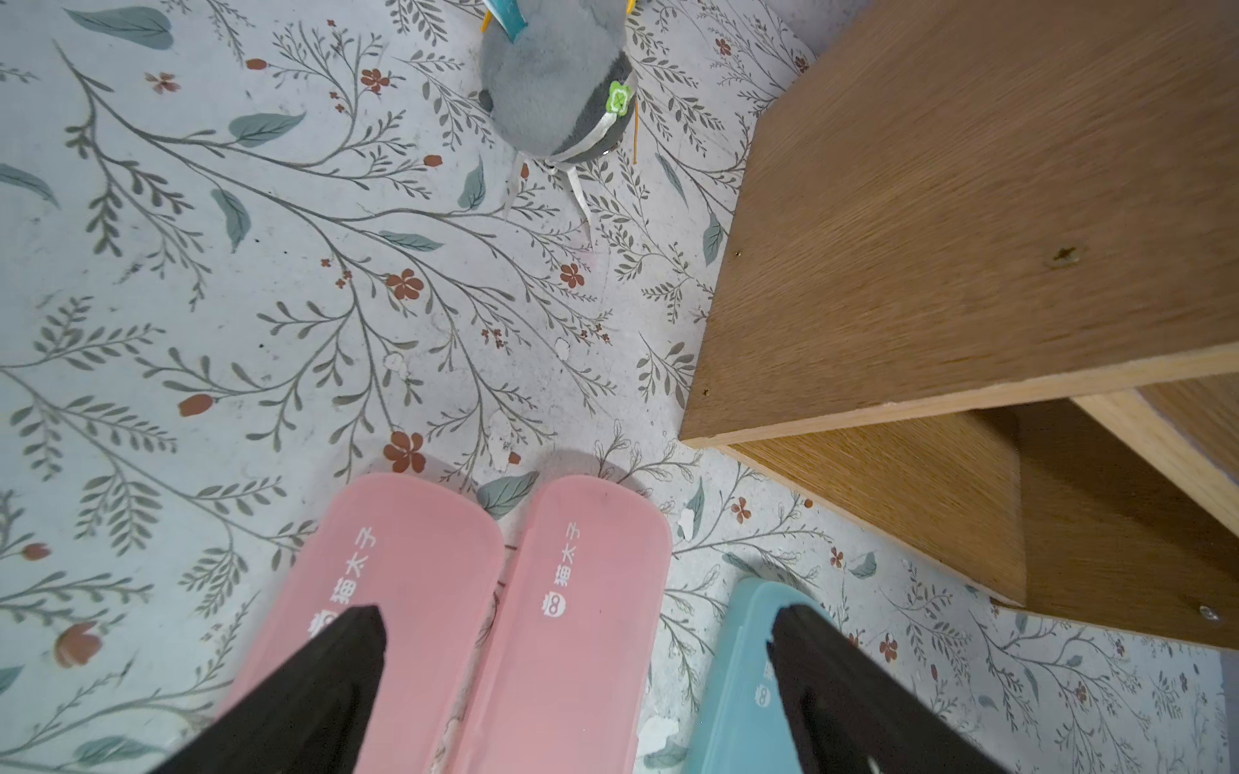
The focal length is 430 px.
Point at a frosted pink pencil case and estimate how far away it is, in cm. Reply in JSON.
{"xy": [552, 711], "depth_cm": 18.0}
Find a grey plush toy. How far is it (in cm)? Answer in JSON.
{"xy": [557, 92], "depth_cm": 19.8}
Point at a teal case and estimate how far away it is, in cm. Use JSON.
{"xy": [742, 737], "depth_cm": 22.3}
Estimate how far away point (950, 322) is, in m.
0.138
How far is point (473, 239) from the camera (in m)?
0.227
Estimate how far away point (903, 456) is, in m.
0.296
